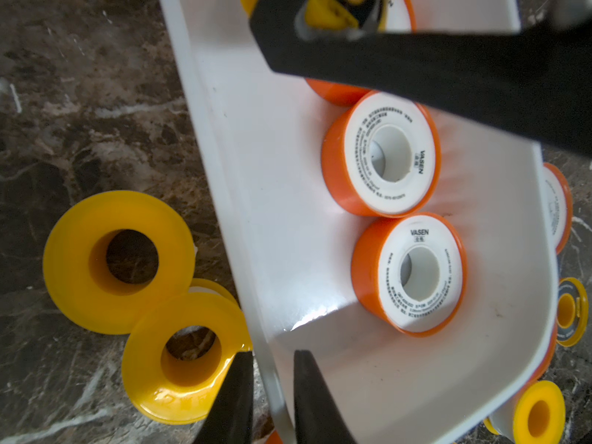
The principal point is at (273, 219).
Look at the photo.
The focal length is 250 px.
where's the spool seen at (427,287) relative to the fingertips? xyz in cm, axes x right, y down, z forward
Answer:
10.0, -1.0, 6.6
